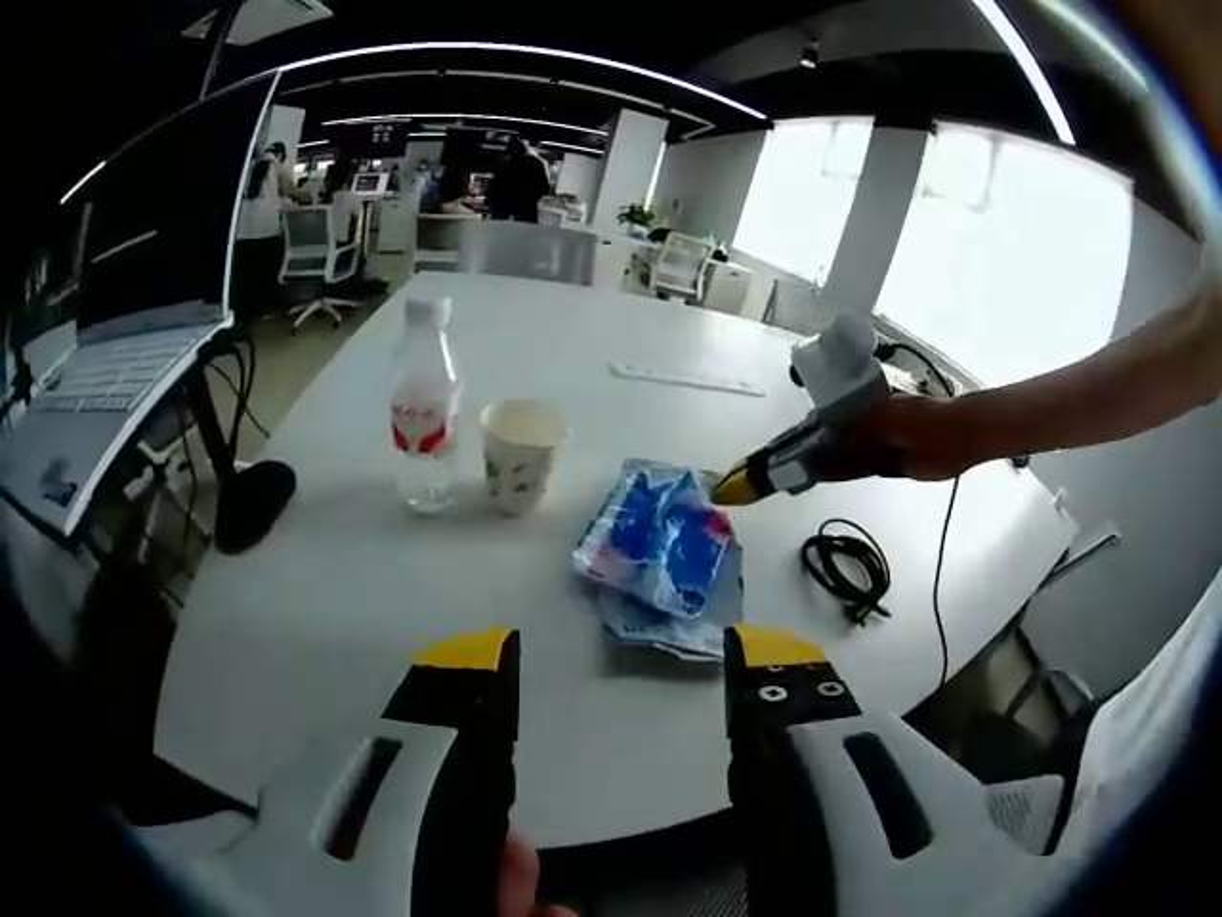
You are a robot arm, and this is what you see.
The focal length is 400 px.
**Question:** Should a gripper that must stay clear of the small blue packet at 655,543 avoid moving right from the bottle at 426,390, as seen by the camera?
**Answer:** yes

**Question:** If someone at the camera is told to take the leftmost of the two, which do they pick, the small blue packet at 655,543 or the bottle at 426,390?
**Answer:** the bottle

